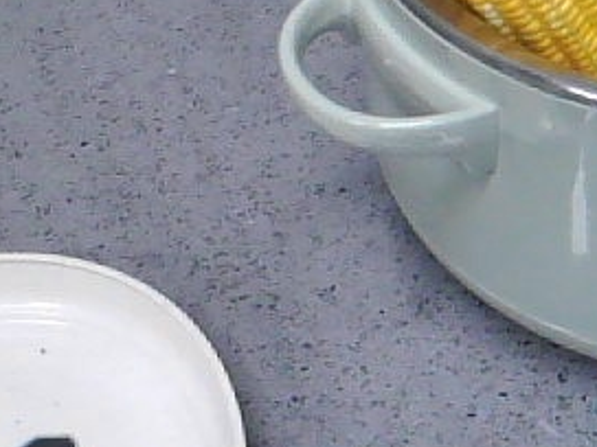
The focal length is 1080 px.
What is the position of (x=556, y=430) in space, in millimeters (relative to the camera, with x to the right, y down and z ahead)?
(84, 68, 349)

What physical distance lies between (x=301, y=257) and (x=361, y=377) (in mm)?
59

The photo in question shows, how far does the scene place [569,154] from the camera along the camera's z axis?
10.70 inches

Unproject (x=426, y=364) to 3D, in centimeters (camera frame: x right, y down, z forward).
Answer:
(4.4, 4.9, 37.4)

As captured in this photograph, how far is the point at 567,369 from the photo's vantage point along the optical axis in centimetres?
36.2

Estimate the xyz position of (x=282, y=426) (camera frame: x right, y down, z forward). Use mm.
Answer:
(-5, 69, 370)

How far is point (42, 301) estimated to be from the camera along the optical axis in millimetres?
399

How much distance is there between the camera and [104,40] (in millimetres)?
514

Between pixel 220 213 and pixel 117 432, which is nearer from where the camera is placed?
pixel 117 432

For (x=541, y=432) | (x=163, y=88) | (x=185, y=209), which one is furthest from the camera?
(x=163, y=88)

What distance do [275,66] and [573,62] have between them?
199mm

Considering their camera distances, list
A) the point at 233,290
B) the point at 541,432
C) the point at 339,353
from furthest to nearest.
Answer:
the point at 233,290, the point at 339,353, the point at 541,432

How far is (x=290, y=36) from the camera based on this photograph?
0.995 ft

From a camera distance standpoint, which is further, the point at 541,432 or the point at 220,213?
the point at 220,213

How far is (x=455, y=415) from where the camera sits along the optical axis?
1.180 ft

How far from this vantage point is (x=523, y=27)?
0.298 metres

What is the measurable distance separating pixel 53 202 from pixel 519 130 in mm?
235

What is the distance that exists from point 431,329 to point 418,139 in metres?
0.121

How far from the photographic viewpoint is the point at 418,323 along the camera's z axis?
385 mm

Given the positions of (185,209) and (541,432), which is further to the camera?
(185,209)

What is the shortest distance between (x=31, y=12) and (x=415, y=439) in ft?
0.975

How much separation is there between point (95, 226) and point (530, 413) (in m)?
0.189

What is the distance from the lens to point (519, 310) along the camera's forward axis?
0.335 metres
